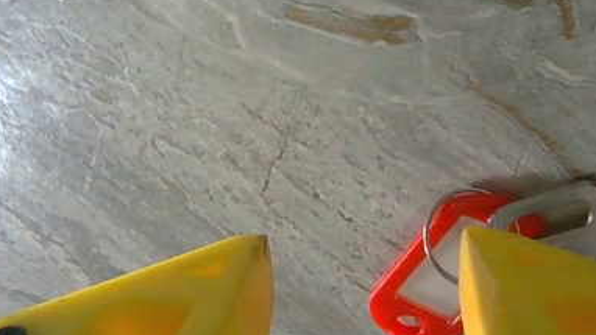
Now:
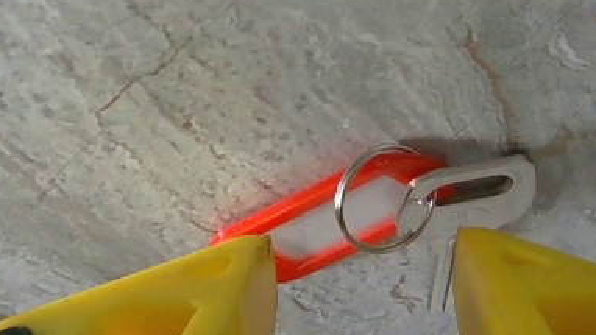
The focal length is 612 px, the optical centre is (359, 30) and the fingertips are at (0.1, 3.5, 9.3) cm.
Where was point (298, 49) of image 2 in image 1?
[356, 119]
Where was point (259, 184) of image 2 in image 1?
[388, 242]
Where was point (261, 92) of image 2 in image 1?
[349, 159]
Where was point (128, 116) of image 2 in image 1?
[279, 194]
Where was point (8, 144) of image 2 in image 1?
[223, 227]
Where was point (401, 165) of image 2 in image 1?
[474, 205]
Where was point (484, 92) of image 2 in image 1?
[513, 125]
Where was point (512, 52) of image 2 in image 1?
[512, 84]
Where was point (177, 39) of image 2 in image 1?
[282, 129]
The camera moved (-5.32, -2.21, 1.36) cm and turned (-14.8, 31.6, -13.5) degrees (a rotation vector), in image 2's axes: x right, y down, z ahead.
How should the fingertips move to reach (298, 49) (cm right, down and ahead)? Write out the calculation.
In image 1: (356, 119)
Lens distortion: small
With the camera's turn undone = (356, 119) rotated by (14.8, -31.6, 13.5) degrees = (-25, -91)
Parallax in x = -25 - 298 = -323 px
Pixels from centre = -25 - 359 = -384 px
Depth = (focal length × move right - pixels from centre × move ahead) / parallax = (612 × (-5.32) - (-384) × 1.36) / (-323) = (-3255.84 - (-522.24)) / (-323) = -2733.6 / (-323) = 8.5 cm
Right of the camera = (x - centre x) × depth / focal length = (298 - 359) × 8.5 / 612 = -0.8 cm
Down from the camera = (y - centre y) × depth / focal length = (49 - 30) × 8.5 / 612 = 0.3 cm
From the fingertips = (right, down, depth) - fingertips = (-0.8, 0.3, 8.5) - (0.1, 3.5, 9.3) = (-0.9, -3.2, -0.8) cm
Between the fingers? no
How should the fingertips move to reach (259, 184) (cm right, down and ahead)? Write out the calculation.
In image 1: (388, 242)
Lens distortion: small
With the camera's turn undone = (388, 242) rotated by (14.8, -31.6, 13.5) degrees = (-8, 50)
Parallax in x = -8 - 259 = -267 px
Pixels from centre = -8 - 359 = -367 px
Depth = (focal length × move right - pixels from centre × move ahead) / parallax = (612 × (-5.32) - (-367) × 1.36) / (-267) = (-3255.84 - (-499.12)) / (-267) = -2756.72 / (-267) = 10.3 cm
Right of the camera = (x - centre x) × depth / focal length = (259 - 359) × 10.3 / 612 = -1.7 cm
Down from the camera = (y - centre y) × depth / focal length = (184 - 30) × 10.3 / 612 = 2.6 cm
From the fingertips = (right, down, depth) - fingertips = (-1.7, 2.6, 10.3) - (0.1, 3.5, 9.3) = (-1.8, -0.9, 1.0) cm
Between the fingers? maybe
